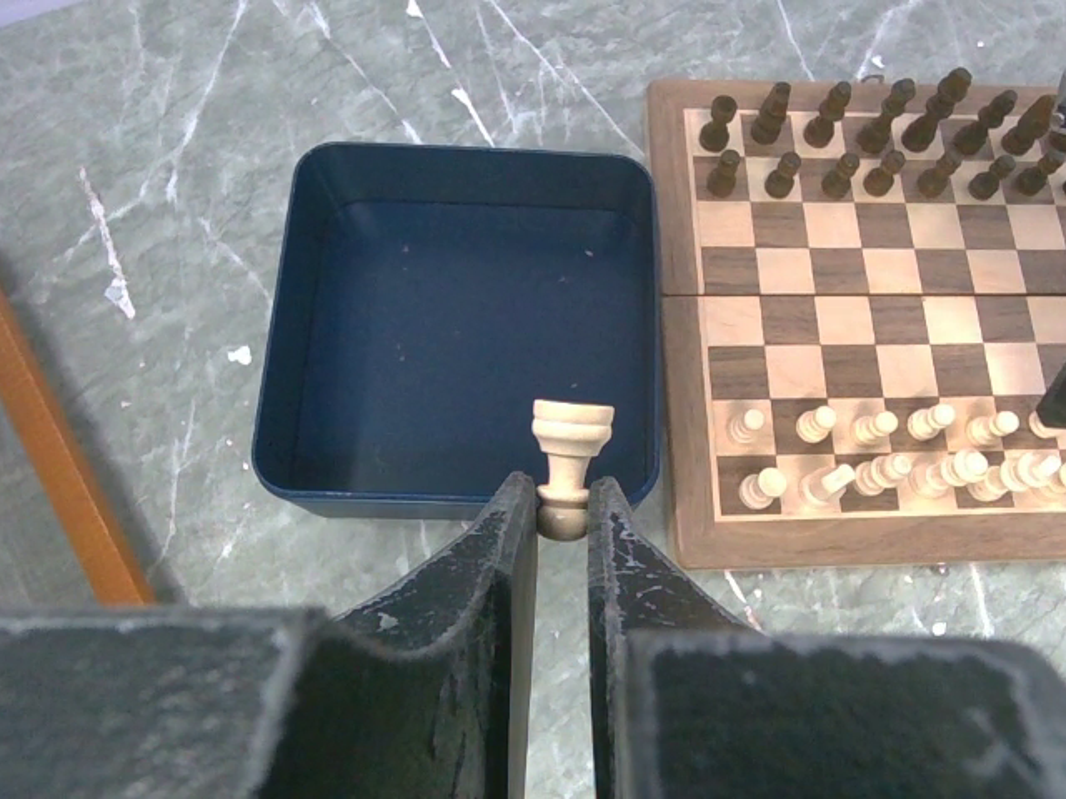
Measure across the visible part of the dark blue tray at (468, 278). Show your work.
True size ~ 19.1 cm
Edge pixels: (453, 517), (468, 149)
Apparent size = sqrt((468 - 453)**2 + (517 - 149)**2) = 368 px
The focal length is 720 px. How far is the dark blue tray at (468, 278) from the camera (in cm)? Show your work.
Distance from the camera = focal length * true size / apparent size = 720 * 19.1 / 368 = 37.4 cm
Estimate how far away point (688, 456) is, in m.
0.364
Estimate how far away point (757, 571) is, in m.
0.375
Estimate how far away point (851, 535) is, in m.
0.359
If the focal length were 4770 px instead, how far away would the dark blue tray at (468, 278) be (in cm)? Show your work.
Distance from the camera = focal length * true size / apparent size = 4770 * 19.1 / 368 = 247.6 cm
